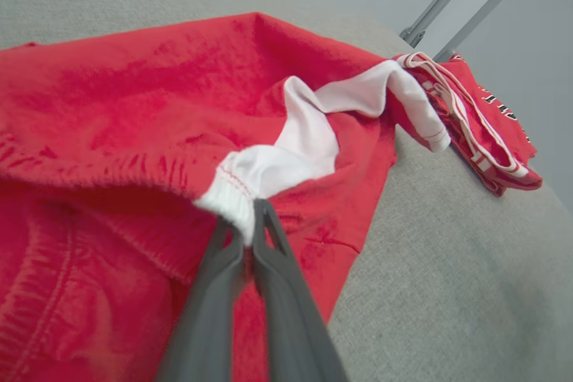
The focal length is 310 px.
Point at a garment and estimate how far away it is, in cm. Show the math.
Pixel: (496, 148)
Edges: (439, 63), (525, 189)
Size in the image = √((525 - 439)² + (189 - 63)²) = 153 px
Physical size ≈ 14.1 cm
Distance = focal length × physical size / size in the image = 310 × 14.1 / 153 = 28.6 cm
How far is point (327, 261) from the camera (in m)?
0.153
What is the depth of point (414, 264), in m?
0.184
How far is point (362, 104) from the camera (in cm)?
19.1
